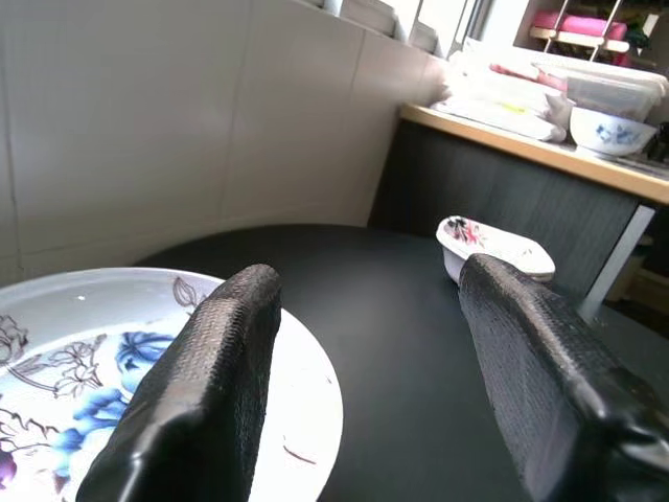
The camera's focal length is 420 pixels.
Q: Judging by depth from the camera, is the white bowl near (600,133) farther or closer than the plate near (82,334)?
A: farther
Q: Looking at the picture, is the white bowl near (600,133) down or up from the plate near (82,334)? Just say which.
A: up
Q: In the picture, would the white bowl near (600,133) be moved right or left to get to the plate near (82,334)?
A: left
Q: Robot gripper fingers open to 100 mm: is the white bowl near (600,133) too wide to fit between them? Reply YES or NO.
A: NO
